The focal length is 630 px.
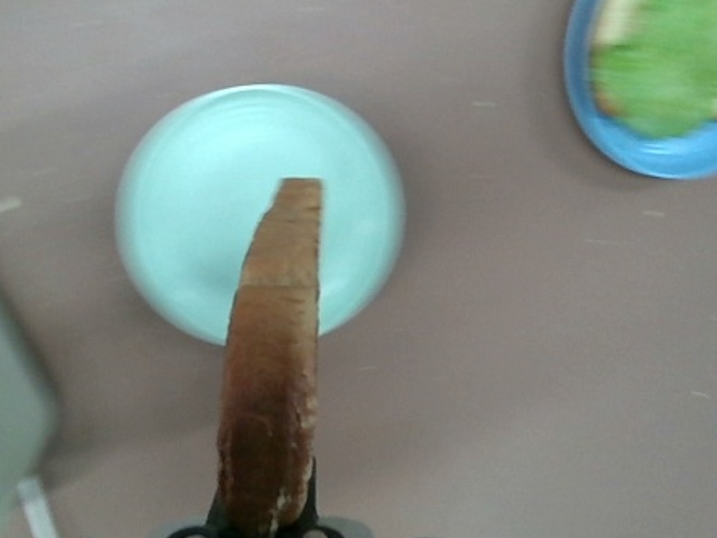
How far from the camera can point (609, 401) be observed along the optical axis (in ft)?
1.950

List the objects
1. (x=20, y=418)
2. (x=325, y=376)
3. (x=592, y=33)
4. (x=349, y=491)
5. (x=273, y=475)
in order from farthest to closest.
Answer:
(x=349, y=491)
(x=325, y=376)
(x=592, y=33)
(x=20, y=418)
(x=273, y=475)

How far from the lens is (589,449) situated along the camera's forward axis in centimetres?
60.8

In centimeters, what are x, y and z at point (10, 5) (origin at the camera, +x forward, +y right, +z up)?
(40.7, -23.9, 18.1)

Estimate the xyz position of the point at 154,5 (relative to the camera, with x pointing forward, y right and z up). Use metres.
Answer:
(0.424, -0.142, 0.185)

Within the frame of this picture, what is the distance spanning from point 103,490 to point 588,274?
1.500 feet

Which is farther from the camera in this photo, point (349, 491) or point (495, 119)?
point (349, 491)

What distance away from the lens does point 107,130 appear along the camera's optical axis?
444 millimetres

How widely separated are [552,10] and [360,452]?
396mm

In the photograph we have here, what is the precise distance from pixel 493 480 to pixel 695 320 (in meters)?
0.231

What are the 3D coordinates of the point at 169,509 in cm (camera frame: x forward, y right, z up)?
(55.2, -16.9, -21.5)

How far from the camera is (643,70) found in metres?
0.473

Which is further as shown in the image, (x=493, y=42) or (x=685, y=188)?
(x=685, y=188)

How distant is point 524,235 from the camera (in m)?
0.527

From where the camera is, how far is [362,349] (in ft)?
1.754

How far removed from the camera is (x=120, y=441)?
1.715ft

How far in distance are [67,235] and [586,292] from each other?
1.405 ft

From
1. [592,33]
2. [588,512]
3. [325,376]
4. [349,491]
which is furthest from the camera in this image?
[588,512]

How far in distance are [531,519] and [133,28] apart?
559 millimetres

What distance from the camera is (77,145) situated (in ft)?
1.453

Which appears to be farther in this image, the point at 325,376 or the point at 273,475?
the point at 325,376

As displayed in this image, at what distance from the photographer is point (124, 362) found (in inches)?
19.73

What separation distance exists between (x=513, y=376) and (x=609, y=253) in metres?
0.133
